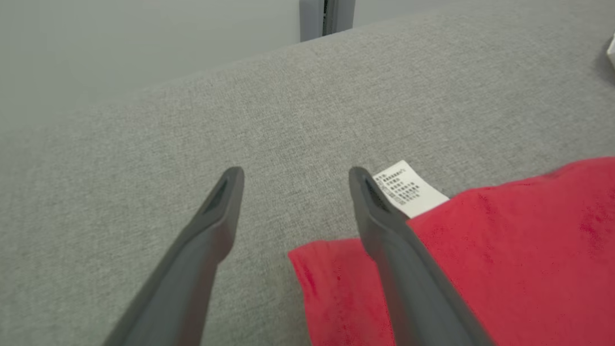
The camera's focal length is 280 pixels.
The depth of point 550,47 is 20.5 cm.
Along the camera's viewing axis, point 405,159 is 15.5 cm out.
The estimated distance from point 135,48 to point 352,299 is 50.8 cm.
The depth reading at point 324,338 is 11.0 cm.
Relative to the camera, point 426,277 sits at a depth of 6.3 cm.
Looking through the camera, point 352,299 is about 11.9 cm away.
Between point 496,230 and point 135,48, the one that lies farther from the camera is point 135,48.
